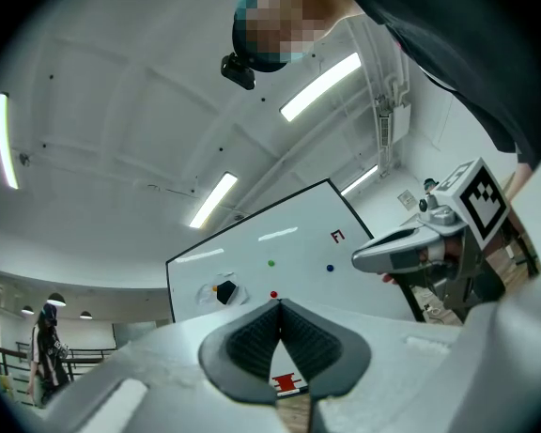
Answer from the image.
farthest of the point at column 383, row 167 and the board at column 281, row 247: the point at column 383, row 167
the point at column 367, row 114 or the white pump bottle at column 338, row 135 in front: not in frame
